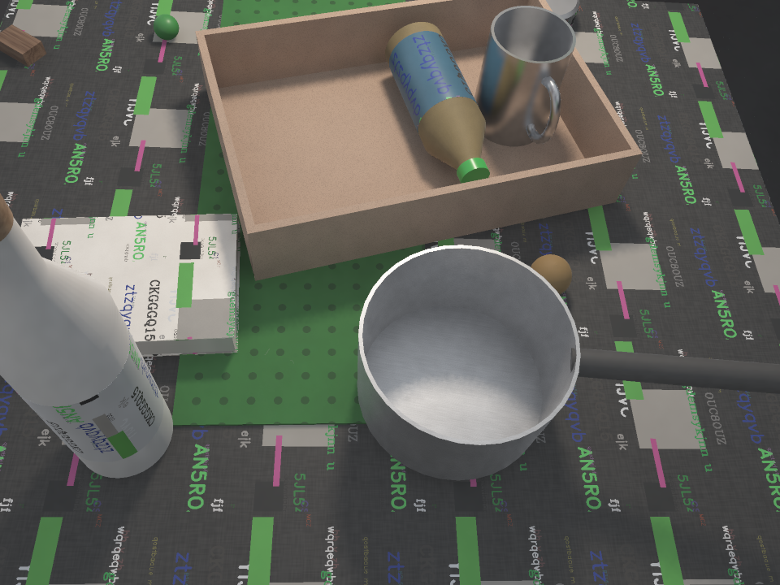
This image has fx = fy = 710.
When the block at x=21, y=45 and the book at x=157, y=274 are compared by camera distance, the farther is the block.
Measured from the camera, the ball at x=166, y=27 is 0.802m away.
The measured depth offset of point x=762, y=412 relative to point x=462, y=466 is 0.090m.
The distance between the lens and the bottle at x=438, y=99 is 0.709m.
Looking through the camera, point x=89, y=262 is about 0.626m away.
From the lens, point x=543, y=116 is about 0.746m away.
